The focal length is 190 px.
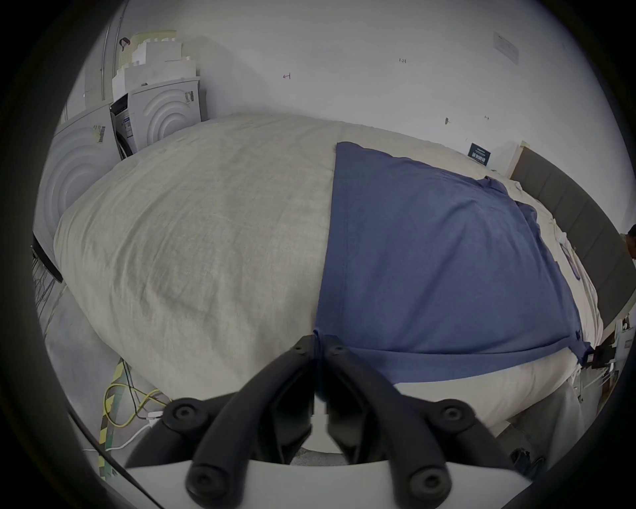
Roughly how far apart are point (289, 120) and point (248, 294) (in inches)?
33.21

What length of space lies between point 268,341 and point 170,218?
209 millimetres

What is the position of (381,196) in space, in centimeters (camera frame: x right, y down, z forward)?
(9.1, -8.5, 25.6)

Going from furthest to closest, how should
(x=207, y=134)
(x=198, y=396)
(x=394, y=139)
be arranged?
1. (x=394, y=139)
2. (x=207, y=134)
3. (x=198, y=396)

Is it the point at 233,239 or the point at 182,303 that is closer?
the point at 182,303

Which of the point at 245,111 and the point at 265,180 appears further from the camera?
the point at 245,111

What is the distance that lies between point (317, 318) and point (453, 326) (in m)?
0.127

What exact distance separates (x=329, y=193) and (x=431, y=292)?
0.182m

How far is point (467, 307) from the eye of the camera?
14.8cm

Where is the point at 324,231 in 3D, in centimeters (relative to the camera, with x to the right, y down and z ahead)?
(0.6, -2.5, 20.0)

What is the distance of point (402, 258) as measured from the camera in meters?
0.183

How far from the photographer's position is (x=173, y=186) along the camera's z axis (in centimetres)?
25.1

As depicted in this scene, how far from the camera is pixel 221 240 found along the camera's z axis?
17.9 centimetres

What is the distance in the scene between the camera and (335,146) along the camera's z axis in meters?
0.406

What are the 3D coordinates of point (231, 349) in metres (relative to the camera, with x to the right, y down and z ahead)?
(-0.061, 0.067, 0.113)

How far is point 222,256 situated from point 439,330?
21.1 cm

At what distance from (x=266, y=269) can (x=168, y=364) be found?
0.116 metres

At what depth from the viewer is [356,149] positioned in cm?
38.5

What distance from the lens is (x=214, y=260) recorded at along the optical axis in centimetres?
16.0

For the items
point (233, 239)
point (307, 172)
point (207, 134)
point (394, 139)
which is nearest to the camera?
point (233, 239)

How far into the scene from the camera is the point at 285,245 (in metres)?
0.181

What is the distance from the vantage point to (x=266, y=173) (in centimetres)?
28.3
